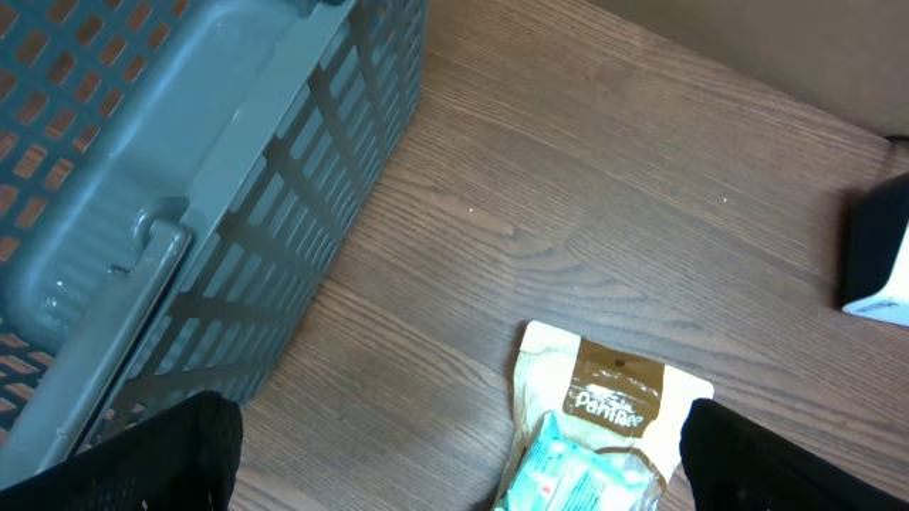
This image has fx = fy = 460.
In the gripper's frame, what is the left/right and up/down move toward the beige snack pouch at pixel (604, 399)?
Move the gripper 11.4 centimetres to the right and 18.3 centimetres down.
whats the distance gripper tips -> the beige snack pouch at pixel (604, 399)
Estimated at 29.4 centimetres.
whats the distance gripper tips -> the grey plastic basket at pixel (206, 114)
Estimated at 43.8 centimetres.
